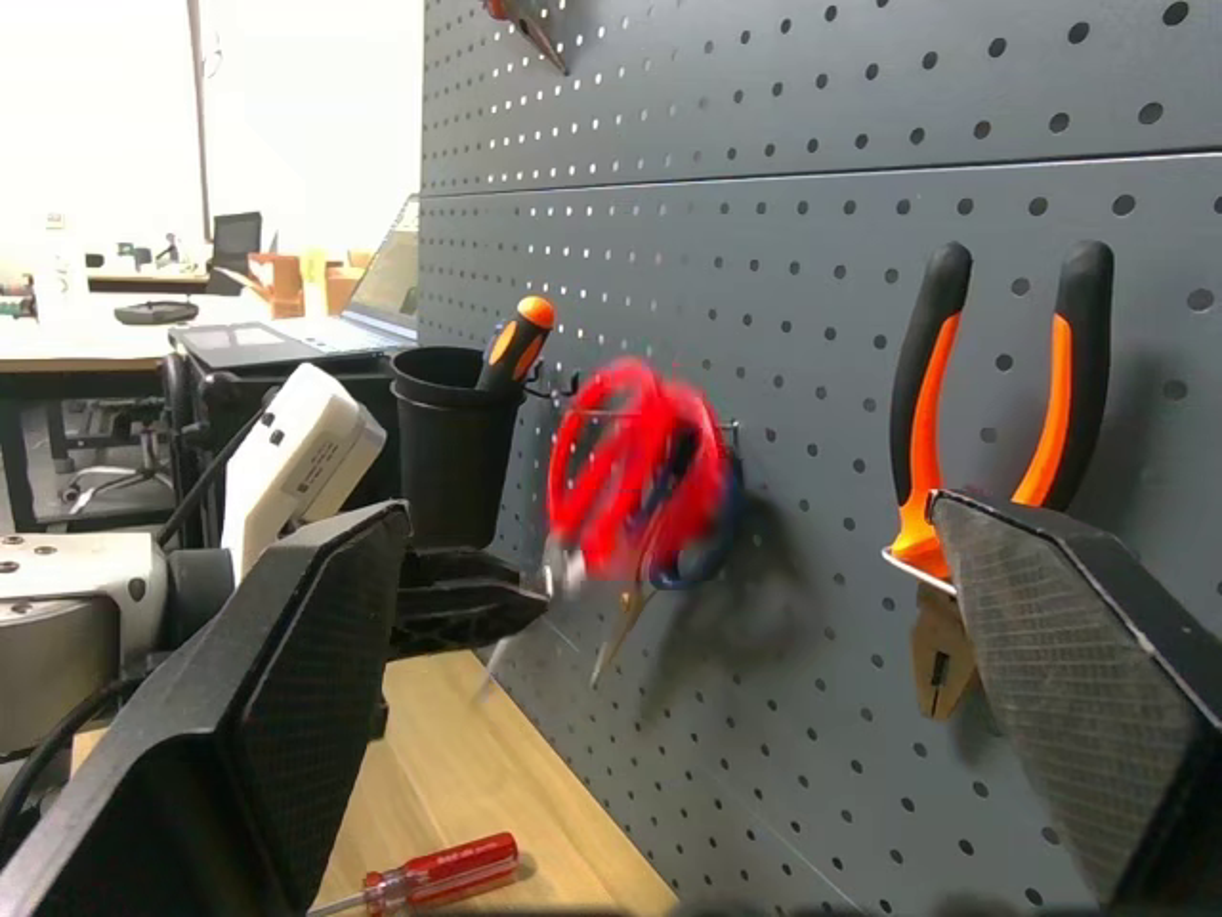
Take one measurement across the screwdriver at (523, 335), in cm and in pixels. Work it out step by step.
Real size ≈ 6.1 cm
Edge pixels: (491, 390), (544, 299)
Size in pixels = √((544 - 491)² + (390 - 299)²) = 105 px
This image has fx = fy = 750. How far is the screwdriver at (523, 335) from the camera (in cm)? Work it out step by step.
Distance from the camera = focal length × real size / size in pixels = 750 × 6.1 / 105 = 43.6 cm
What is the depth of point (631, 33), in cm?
38.9
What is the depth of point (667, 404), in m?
0.33
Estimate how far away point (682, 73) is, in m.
0.36
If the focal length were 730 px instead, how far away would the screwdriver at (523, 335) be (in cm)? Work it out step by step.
Distance from the camera = focal length × real size / size in pixels = 730 × 6.1 / 105 = 42.4 cm
